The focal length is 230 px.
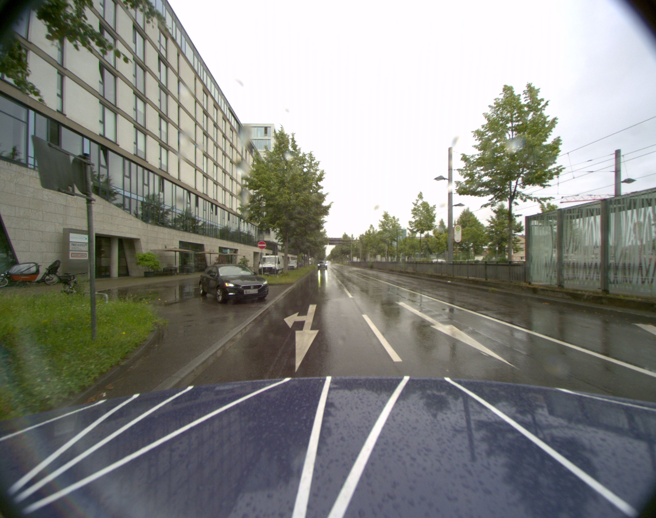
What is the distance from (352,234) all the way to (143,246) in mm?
64206

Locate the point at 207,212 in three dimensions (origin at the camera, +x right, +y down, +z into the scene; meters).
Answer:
(-17.27, -6.98, 32.63)

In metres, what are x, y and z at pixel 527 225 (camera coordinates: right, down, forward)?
(7.63, -1.40, 8.87)

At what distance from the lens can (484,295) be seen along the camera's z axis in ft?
33.0

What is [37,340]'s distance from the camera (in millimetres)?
3879

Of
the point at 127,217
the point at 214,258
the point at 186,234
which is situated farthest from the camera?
the point at 214,258

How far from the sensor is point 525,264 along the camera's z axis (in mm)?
9006

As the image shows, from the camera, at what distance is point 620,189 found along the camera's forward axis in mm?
15366

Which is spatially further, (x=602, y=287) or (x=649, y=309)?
(x=602, y=287)

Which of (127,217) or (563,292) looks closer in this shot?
(563,292)

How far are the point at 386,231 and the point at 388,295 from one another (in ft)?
67.8

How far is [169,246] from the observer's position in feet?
79.6

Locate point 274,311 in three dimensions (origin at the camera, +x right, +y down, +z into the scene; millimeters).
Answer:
(-1815, 1656, 7580)

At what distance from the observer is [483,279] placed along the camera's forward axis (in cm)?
1138

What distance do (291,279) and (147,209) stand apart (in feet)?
51.4

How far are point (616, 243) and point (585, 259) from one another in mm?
817

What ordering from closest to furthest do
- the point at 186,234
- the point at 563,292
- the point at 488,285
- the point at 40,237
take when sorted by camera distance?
1. the point at 563,292
2. the point at 488,285
3. the point at 40,237
4. the point at 186,234

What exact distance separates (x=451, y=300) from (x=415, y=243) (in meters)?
37.4

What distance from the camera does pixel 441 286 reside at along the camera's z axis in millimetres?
13484

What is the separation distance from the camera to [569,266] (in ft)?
24.4

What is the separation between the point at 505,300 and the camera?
29.2 ft

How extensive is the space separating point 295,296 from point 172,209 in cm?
2253

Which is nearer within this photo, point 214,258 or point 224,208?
point 214,258
